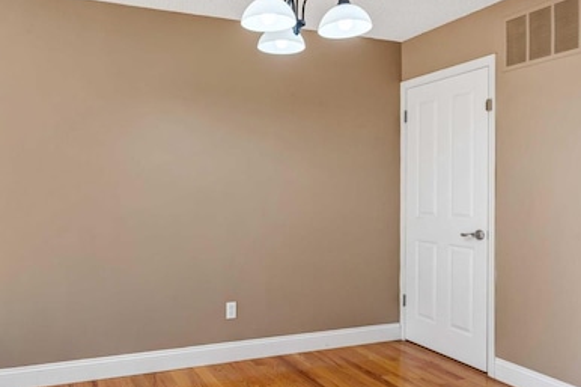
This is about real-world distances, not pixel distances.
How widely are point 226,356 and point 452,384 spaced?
5.17 feet

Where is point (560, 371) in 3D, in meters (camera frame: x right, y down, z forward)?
(1.61, 1.07, 3.07)

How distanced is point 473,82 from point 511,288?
1.48 m

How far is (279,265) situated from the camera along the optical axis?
149 inches

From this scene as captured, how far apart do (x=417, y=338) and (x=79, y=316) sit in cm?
272

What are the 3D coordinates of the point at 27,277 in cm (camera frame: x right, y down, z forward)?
(-172, 55, 298)

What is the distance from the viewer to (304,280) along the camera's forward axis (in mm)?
3898

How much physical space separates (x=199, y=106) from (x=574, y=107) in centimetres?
239

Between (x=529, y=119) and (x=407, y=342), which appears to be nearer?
(x=529, y=119)

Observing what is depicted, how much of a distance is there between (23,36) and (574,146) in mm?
3481

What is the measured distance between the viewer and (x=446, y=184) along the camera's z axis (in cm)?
390

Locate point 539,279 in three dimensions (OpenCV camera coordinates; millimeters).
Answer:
(1562, 547, 3227)

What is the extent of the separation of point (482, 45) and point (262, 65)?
5.20 feet

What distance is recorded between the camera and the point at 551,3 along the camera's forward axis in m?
3.14

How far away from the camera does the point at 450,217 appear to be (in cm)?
386

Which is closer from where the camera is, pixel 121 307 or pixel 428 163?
pixel 121 307

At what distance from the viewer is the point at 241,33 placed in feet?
12.0

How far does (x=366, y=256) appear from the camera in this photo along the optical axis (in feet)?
13.7

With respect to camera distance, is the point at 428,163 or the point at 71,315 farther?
the point at 428,163

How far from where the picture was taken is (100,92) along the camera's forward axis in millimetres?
3194

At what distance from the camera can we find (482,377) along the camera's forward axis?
11.4 ft
